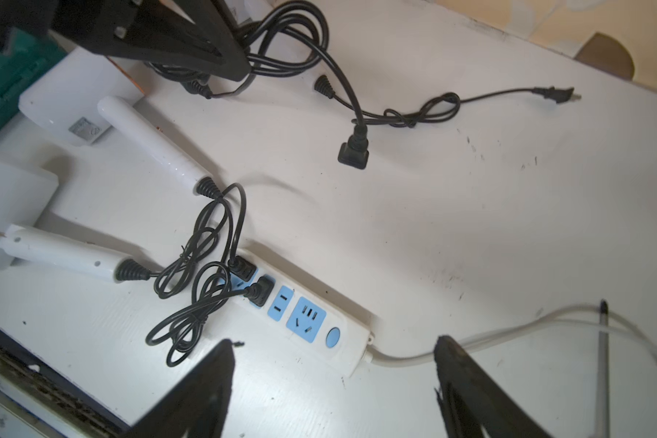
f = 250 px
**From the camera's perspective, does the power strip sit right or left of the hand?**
Left

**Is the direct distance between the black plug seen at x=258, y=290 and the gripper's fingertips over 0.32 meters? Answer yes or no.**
No

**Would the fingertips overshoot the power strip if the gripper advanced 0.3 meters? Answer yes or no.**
Yes

